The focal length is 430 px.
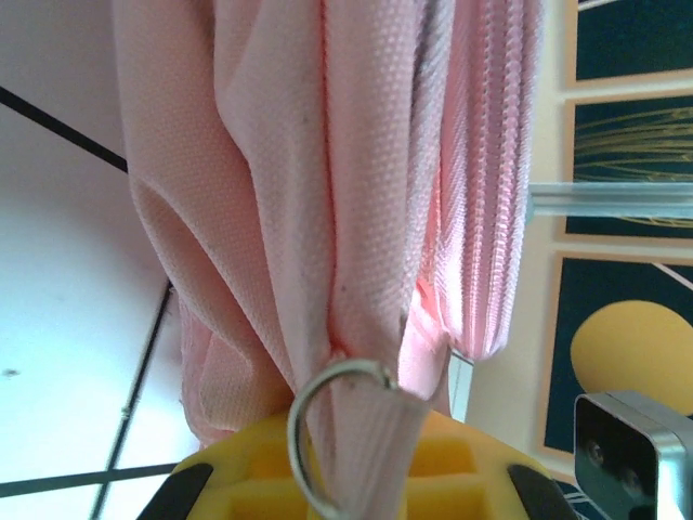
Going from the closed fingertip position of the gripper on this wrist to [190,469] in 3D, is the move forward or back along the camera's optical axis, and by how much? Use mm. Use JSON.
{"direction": "back", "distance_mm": 31}

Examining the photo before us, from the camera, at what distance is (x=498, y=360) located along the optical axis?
717 mm

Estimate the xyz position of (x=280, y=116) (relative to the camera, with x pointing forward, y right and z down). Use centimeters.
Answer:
(6.2, -0.9, -2.1)

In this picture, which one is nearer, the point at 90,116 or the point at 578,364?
the point at 90,116

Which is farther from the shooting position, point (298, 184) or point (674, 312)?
point (674, 312)

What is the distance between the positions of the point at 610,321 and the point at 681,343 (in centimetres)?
9.4

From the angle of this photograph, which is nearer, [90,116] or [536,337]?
[90,116]

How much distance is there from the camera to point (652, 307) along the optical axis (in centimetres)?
65.4

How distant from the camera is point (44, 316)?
12.4cm

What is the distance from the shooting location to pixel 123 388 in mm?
148

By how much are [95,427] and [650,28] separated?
1.838 ft

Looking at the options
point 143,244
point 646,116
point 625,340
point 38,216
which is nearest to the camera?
point 38,216

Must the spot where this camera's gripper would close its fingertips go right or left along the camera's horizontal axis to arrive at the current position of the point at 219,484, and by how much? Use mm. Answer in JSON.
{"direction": "left", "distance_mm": 19}

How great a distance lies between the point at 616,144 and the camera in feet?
1.98

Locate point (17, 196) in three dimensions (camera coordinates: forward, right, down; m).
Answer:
(0.115, -0.089, -0.018)

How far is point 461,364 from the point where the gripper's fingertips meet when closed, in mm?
550

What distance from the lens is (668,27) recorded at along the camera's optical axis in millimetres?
419

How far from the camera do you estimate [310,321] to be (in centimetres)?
6.4

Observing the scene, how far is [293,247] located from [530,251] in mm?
768

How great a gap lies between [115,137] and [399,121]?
115 millimetres

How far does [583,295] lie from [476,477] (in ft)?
2.43

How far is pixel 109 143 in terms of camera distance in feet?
0.45

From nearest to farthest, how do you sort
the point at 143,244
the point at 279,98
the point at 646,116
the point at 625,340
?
the point at 279,98
the point at 143,244
the point at 646,116
the point at 625,340

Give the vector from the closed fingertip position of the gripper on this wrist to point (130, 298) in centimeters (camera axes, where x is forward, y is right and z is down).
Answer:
(5.3, -7.5, -2.2)

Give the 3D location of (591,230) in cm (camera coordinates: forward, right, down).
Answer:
(72.3, 42.0, -5.5)

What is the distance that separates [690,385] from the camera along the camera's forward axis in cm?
60.6

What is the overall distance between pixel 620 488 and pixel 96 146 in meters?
0.21
